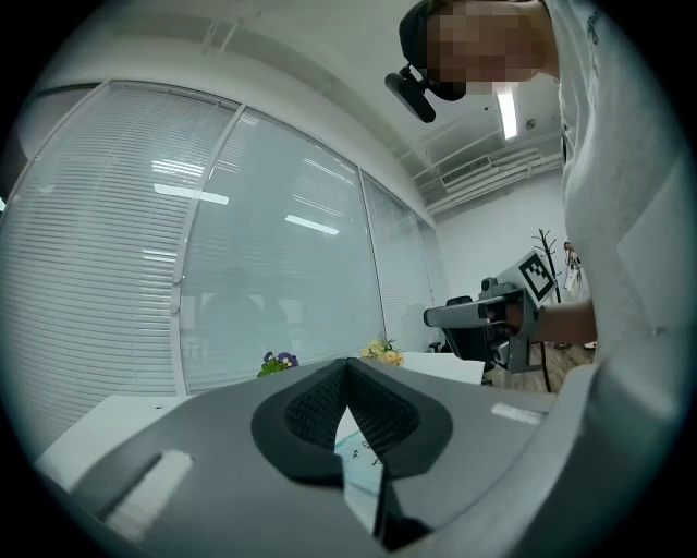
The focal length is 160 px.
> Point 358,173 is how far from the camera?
roughly 136.6 centimetres
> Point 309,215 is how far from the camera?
roughly 86.4 centimetres
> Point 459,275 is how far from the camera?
roughly 259.9 centimetres
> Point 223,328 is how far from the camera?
roughly 47.4 centimetres
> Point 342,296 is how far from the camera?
roughly 89.5 centimetres
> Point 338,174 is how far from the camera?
roughly 114.7 centimetres
